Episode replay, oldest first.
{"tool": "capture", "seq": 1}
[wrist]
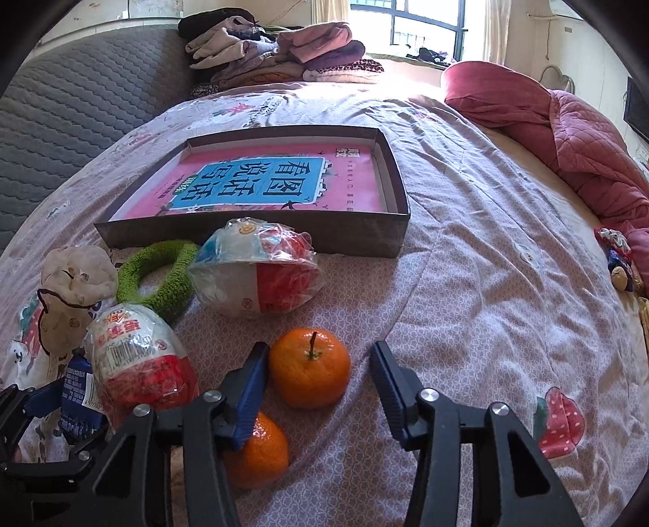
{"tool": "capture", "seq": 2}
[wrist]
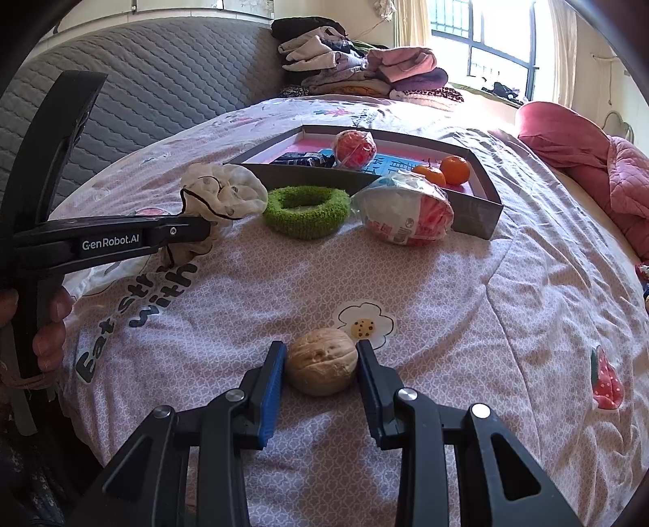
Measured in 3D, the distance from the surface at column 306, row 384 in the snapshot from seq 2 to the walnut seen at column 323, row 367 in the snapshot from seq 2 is 11 mm.
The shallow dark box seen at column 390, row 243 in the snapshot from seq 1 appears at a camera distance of 166 mm.
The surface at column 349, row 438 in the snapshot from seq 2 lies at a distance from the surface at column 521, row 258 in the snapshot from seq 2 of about 199 mm.
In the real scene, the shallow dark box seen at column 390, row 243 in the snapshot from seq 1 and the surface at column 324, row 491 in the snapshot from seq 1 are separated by 153 mm, point to point.
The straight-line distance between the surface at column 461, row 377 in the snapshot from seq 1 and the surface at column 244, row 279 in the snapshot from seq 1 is 120 mm.
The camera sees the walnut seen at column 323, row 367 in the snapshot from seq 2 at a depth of 97 mm.
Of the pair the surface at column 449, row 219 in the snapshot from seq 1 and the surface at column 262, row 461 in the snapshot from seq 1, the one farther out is the surface at column 449, row 219 in the snapshot from seq 1.
